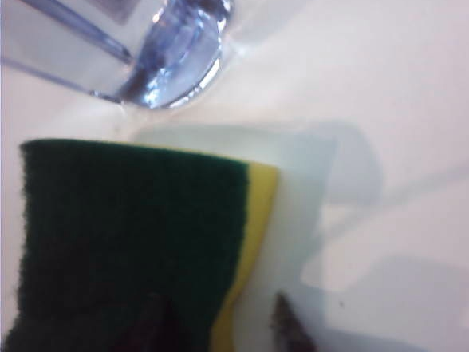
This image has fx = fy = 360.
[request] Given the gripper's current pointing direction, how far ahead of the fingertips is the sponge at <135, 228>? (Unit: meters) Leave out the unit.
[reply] 0.013
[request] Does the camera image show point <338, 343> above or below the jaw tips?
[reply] below
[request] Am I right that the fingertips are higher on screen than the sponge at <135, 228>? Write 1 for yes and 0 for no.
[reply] 0
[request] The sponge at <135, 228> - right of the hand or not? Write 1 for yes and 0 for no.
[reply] 0
